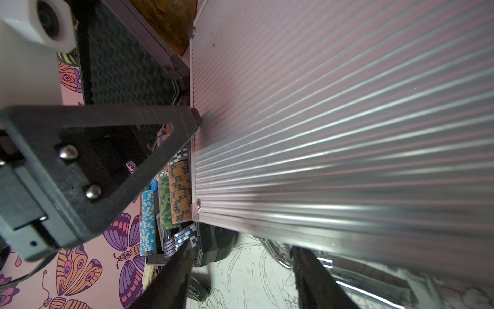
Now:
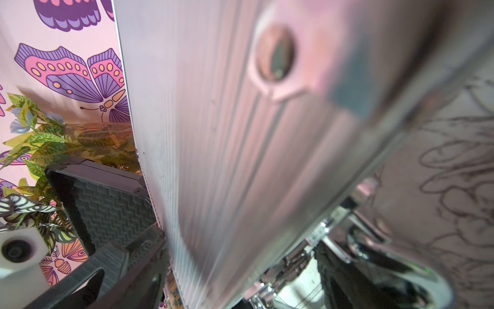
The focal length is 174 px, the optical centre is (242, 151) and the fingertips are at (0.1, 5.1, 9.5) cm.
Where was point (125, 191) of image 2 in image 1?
[153, 57]
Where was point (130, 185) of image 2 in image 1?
[161, 55]
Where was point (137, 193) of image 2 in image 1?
[166, 70]
